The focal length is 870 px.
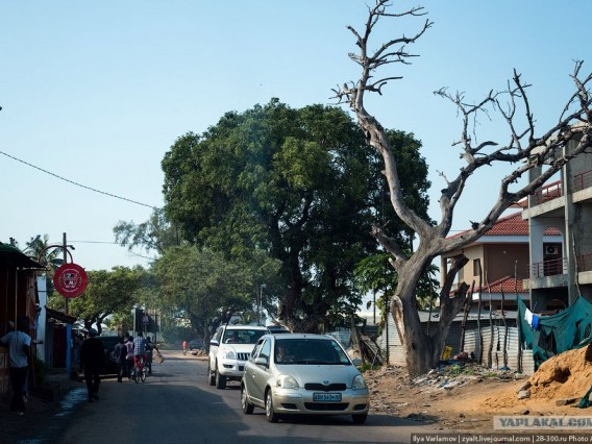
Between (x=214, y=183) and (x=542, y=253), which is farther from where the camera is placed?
(x=214, y=183)

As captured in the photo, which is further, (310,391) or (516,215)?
(516,215)

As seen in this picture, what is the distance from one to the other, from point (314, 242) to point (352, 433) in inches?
1371

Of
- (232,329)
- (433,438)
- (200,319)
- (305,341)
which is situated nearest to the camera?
(433,438)

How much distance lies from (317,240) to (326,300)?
357cm

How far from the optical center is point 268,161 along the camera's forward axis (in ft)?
159

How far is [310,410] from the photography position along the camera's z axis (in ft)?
49.8

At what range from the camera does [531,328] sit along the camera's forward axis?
22.9m

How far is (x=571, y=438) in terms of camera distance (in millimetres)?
13139

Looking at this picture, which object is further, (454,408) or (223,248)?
(223,248)

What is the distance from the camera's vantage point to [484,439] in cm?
1312

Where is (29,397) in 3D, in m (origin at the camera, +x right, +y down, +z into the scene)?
(-6.45, 4.25, 21.05)

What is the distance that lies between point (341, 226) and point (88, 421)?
109 ft

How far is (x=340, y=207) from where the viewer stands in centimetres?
4754

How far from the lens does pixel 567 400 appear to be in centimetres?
1650

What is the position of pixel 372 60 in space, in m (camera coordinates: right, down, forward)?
(2.49, -5.23, 28.38)

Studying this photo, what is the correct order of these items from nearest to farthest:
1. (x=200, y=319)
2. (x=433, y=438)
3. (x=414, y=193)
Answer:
1. (x=433, y=438)
2. (x=414, y=193)
3. (x=200, y=319)

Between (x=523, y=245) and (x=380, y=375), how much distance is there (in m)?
22.7

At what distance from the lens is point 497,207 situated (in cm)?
2578

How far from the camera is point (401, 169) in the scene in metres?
48.7

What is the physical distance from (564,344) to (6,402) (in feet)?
43.1

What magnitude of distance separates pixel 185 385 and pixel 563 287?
666 inches

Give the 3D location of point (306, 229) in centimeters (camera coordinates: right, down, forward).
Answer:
(62, 44, 4951)
